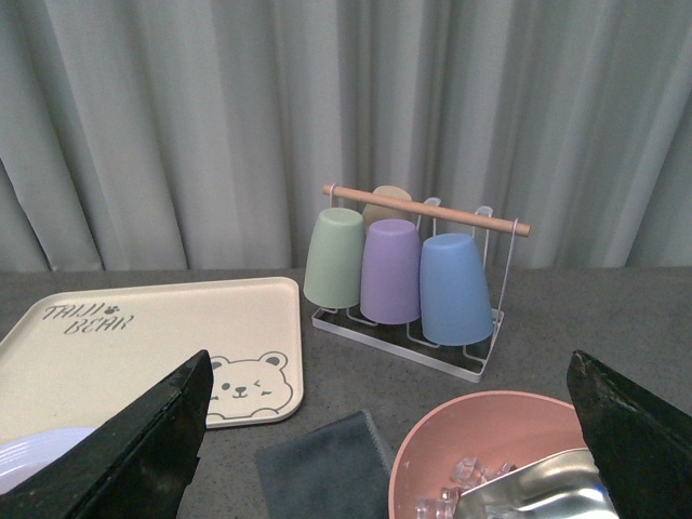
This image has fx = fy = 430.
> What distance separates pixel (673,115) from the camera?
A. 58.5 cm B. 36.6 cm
A.
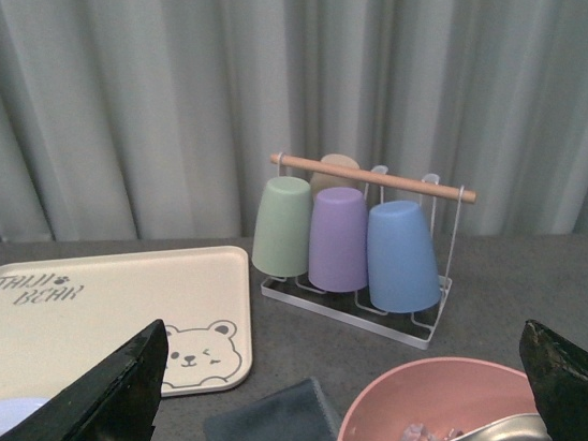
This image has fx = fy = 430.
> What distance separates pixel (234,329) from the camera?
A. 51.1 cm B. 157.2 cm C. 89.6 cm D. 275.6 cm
A.
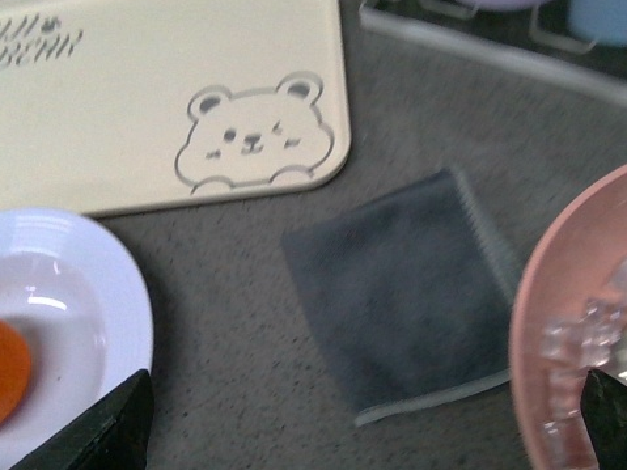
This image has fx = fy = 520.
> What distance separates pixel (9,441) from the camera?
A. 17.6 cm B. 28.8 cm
B.
